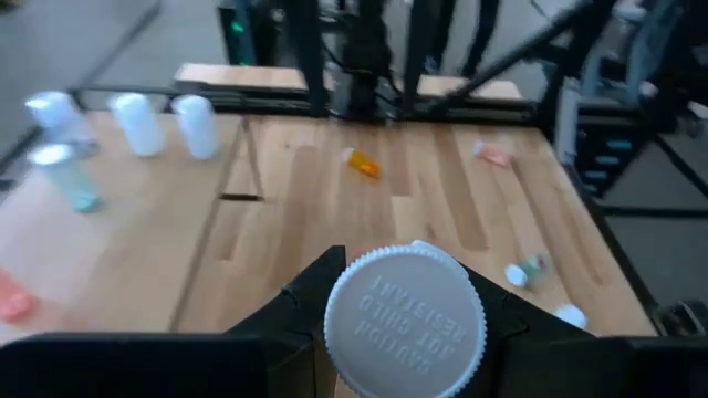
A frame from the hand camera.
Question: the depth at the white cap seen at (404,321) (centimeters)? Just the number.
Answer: 6.1

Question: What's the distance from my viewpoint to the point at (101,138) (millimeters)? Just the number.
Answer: 403

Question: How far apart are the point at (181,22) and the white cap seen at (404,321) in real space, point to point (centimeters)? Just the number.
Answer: 349.3

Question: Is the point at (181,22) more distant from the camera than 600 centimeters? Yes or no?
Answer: no

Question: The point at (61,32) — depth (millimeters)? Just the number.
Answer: 2654

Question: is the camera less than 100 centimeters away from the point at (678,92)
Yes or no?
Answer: yes

